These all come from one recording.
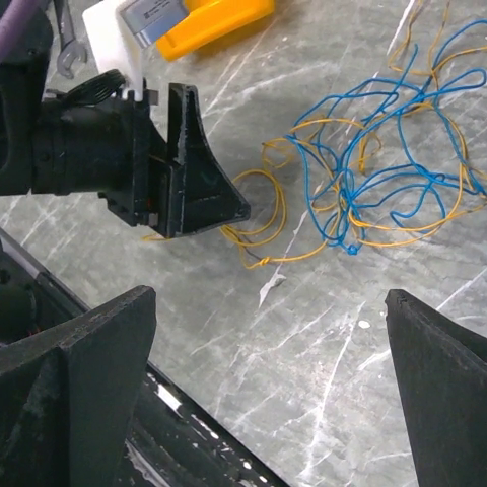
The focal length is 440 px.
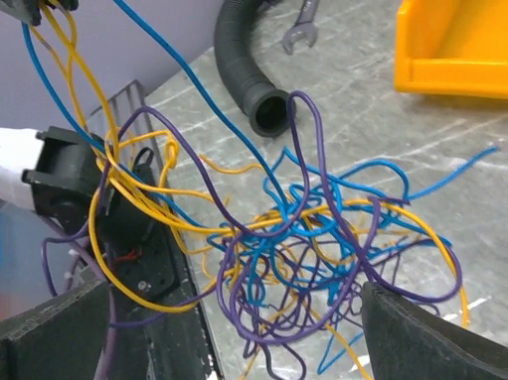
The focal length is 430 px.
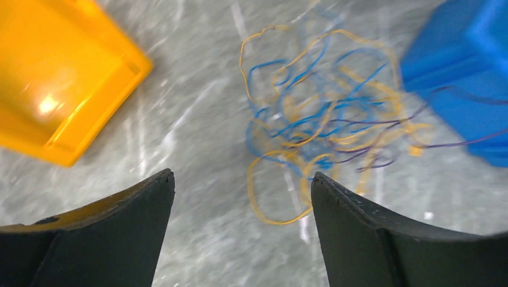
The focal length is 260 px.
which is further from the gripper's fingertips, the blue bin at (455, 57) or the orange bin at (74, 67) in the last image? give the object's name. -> The blue bin.
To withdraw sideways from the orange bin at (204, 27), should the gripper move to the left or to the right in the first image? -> Right.
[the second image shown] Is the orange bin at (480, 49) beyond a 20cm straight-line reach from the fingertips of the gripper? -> Yes.
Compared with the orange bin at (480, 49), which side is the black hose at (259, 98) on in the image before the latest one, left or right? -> Left.
